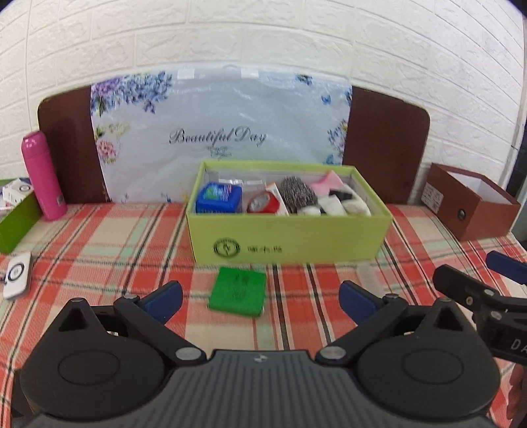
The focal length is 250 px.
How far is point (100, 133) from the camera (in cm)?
36.9
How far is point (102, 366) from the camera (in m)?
0.046
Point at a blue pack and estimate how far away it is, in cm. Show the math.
Position in the image: (216, 197)
Edge pixels: (197, 197), (241, 197)
Size in the image = 241 - 197 = 44 px
True size ~ 6.1 cm
Depth = focal length * true size / size in the image = 250 * 6.1 / 44 = 34.7 cm
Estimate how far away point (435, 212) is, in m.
0.482
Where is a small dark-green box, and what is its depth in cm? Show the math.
Position in the image: (238, 291)
Edge pixels: (213, 286), (264, 296)
Size in the image = sqrt((264 - 213)**2 + (296 - 286)**2) = 52 px
True size ~ 6.2 cm
Depth = focal length * true size / size in the image = 250 * 6.2 / 52 = 29.8 cm
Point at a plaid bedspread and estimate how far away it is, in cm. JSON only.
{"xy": [101, 253], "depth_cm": 33.2}
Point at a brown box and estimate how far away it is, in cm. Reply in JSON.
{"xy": [469, 204], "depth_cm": 37.0}
